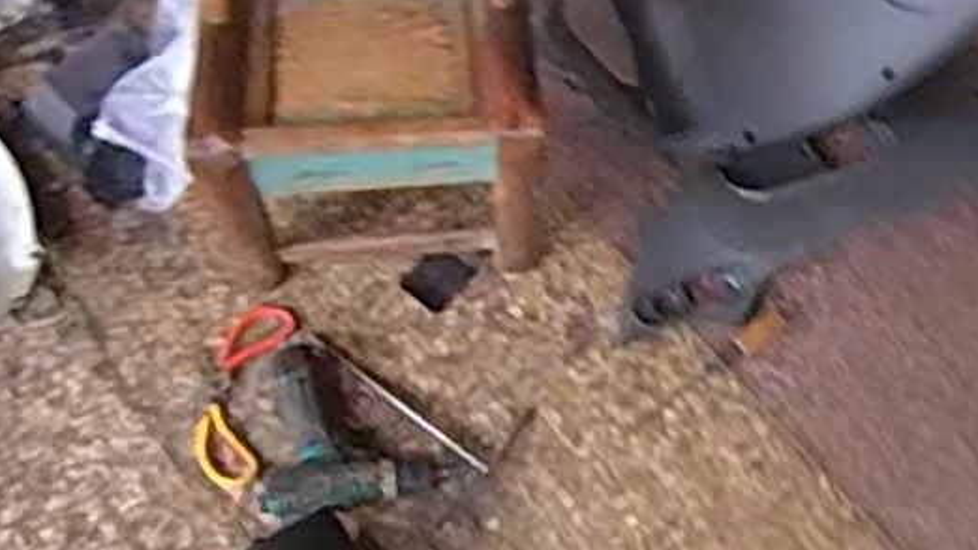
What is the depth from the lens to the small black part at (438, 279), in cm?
151.6
